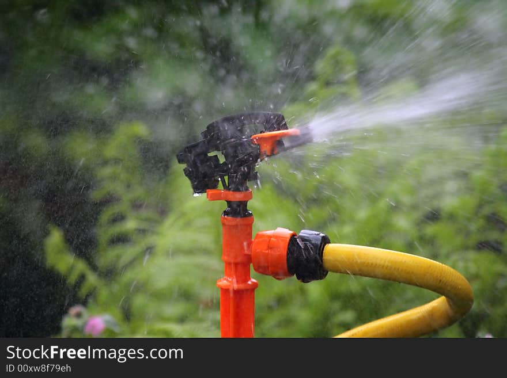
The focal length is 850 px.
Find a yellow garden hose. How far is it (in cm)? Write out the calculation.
Location: (409, 276)
Opposite edges: (322, 255), (465, 313)
Apparent size = √((465 − 322)² + (313 − 255)²) = 154 px
Physical size ≈ 11.1 cm
Distance from the camera = focal length × physical size / apparent size = 850 × 11.1 / 154 = 61.3 cm
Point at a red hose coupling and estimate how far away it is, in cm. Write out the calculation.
Location: (272, 252)
Opposite edges: (269, 275), (274, 229)
Apparent size = √((274 − 269)² + (275 − 229)²) = 46 px
Physical size ≈ 3.4 cm
Distance from the camera = focal length × physical size / apparent size = 850 × 3.4 / 46 = 62.8 cm
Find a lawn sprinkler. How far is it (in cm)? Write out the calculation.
Location: (303, 245)
Opposite edges: (179, 153), (442, 328)
Apparent size = √((442 − 179)² + (328 − 153)²) = 316 px
Physical size ≈ 24.0 cm
Distance from the camera = focal length × physical size / apparent size = 850 × 24.0 / 316 = 64.6 cm
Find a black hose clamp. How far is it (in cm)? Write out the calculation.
Location: (307, 255)
Opposite edges: (305, 282), (310, 230)
Apparent size = √((310 − 305)² + (282 − 230)²) = 52 px
Physical size ≈ 3.9 cm
Distance from the camera = focal length × physical size / apparent size = 850 × 3.9 / 52 = 63.8 cm
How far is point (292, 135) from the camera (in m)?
0.654
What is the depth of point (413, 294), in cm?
83.3
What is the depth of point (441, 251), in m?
0.847
